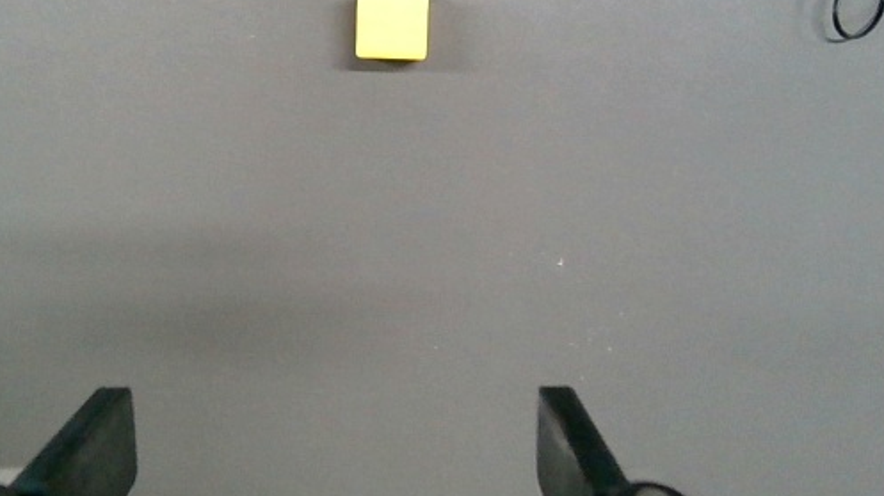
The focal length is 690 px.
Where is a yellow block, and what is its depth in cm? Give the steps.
Position in the image: (392, 15)
Endpoints: (356, 23), (427, 23)
Size in the image = 427 − 356 = 71 px
Real size ≈ 5.0 cm
Distance = focal length × real size / size in the image = 690 × 5.0 / 71 = 48.6 cm
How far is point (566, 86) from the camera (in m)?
0.54
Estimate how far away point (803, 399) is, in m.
0.57
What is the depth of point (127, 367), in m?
0.59
